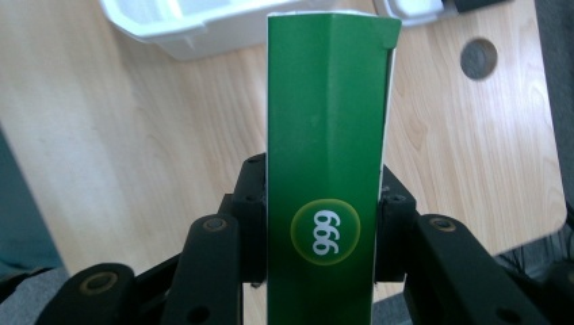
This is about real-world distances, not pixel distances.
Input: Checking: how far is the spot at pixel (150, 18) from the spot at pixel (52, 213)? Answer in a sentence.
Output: The vector from the spot at pixel (150, 18) to the spot at pixel (52, 213) has a length of 22.1 cm.
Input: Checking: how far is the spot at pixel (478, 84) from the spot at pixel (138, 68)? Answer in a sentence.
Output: The vector from the spot at pixel (478, 84) to the spot at pixel (138, 68) has a length of 38.4 cm.
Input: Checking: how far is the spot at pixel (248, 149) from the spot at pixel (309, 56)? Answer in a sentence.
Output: The vector from the spot at pixel (248, 149) to the spot at pixel (309, 56) has a length of 25.8 cm.
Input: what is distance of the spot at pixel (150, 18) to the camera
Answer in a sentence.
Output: Measured from the camera, the spot at pixel (150, 18) is 28.7 cm away.
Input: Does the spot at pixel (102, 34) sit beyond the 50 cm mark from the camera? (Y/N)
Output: N
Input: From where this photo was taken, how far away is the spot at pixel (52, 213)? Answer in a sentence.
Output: Relative to the camera, the spot at pixel (52, 213) sits at a depth of 29.8 cm.
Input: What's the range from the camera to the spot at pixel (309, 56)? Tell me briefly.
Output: The spot at pixel (309, 56) sits 6.6 cm from the camera.
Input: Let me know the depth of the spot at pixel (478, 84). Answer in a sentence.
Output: The spot at pixel (478, 84) is at a depth of 35.2 cm.
